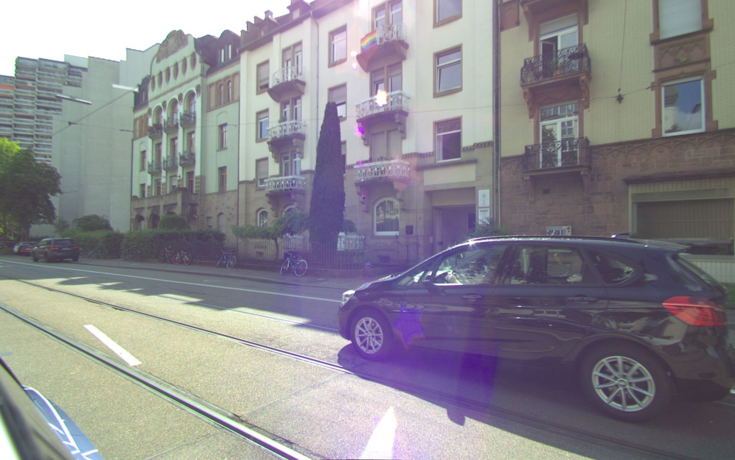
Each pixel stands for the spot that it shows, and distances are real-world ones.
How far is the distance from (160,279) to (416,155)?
13.0m

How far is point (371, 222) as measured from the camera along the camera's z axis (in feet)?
69.9

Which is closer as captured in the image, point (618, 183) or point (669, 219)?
point (669, 219)

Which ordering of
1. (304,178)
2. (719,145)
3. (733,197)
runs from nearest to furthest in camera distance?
1. (719,145)
2. (733,197)
3. (304,178)

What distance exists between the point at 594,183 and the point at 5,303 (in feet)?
62.3

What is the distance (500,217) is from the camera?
17.1 m

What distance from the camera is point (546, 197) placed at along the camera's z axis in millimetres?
16119

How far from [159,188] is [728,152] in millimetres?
41961

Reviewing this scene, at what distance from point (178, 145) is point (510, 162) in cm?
2954

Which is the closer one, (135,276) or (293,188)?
(135,276)

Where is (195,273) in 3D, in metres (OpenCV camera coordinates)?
(-7.72, 2.01, 17.75)

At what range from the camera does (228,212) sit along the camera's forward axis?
30.3 m

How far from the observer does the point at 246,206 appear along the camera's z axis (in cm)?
2883

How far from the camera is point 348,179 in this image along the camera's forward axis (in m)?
22.9

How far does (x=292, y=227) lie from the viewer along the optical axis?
17.9 meters

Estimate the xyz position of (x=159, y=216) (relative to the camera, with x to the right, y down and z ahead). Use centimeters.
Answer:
(-1771, -107, 3334)

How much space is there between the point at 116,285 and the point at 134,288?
1.47 metres

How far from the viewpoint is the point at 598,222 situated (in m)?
14.9

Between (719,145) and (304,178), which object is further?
(304,178)

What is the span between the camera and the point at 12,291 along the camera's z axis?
1125 cm

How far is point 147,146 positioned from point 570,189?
39.8 meters

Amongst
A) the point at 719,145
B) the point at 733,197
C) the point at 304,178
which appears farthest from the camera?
the point at 304,178

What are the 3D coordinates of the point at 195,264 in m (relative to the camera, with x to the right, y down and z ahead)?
(-9.47, 1.97, 21.67)
